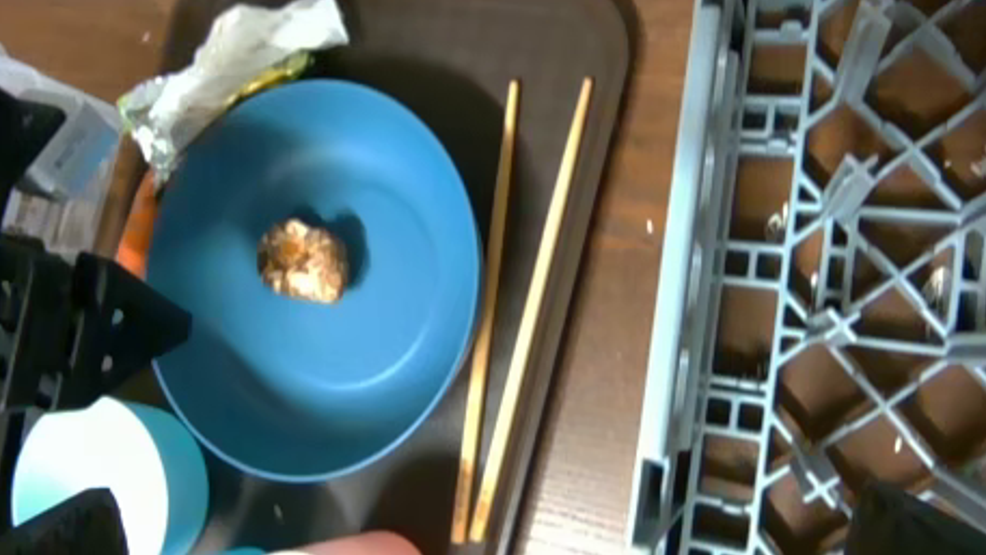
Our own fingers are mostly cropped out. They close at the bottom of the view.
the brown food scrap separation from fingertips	30 cm
